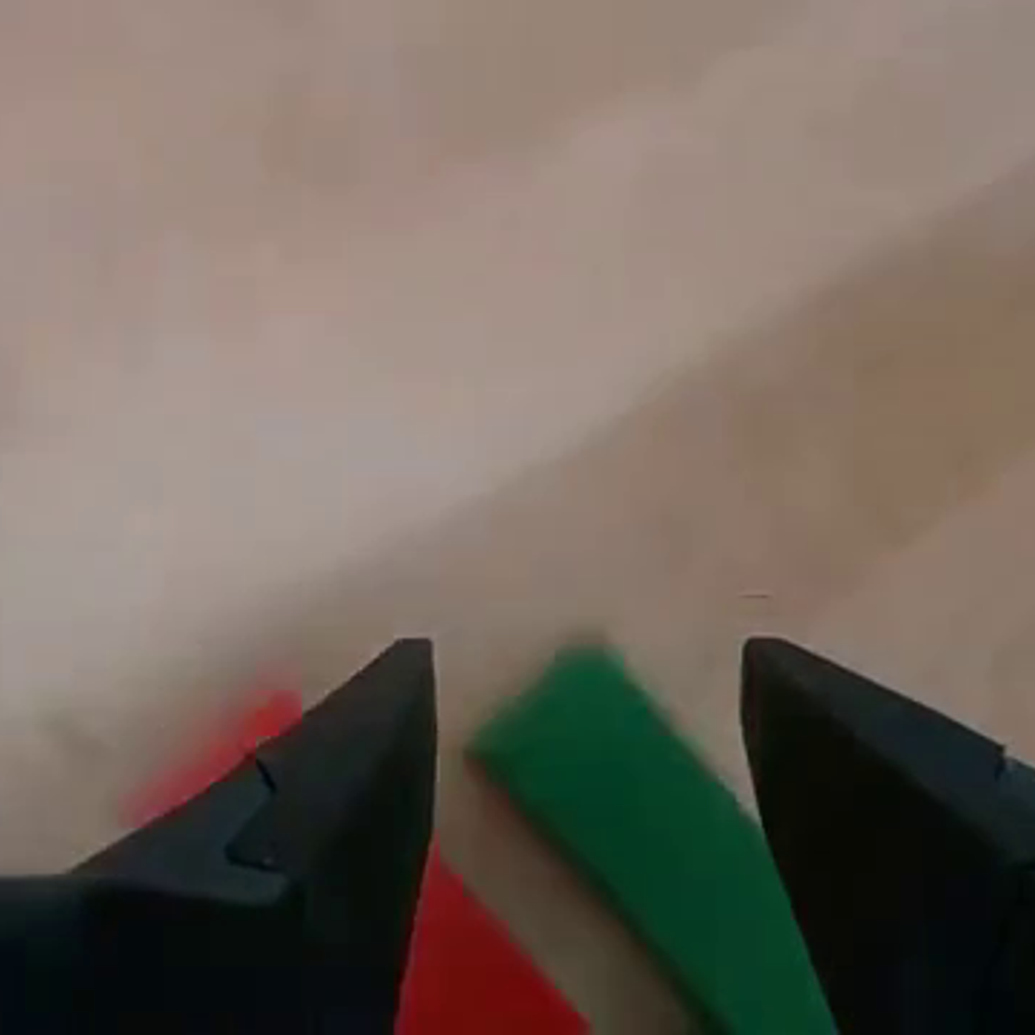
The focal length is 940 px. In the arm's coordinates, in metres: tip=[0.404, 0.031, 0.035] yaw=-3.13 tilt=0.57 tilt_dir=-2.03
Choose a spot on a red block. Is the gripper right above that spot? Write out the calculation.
Red block: at (475, 987)
Where the gripper would land: (488, 687)
Offset right in the image ≈ -0.003 m
Offset up in the image ≈ -0.044 m
Image right, in the arm's axes = (cos(yaw), sin(yaw)) = (cos(-3.13), sin(-3.13)) = (-1.000, -0.012)
Image up, in the arm's axes = (-sin(yaw), cos(yaw)) = (0.012, -1.000)
Move = offset right × image right + offset up × image up = -0.003 × (-1.000, -0.012) + (-0.044) × (0.012, -1.000) = (0.002, 0.044) m
Goal = tip + move = (0.404, 0.031) + (0.002, 0.044) = (0.406, 0.075) m
Distance to move = √(0.002² + 0.044²) = 0.044 m
Lined up (within 0.02 m)? 0.044 ≥ 0.02, so no
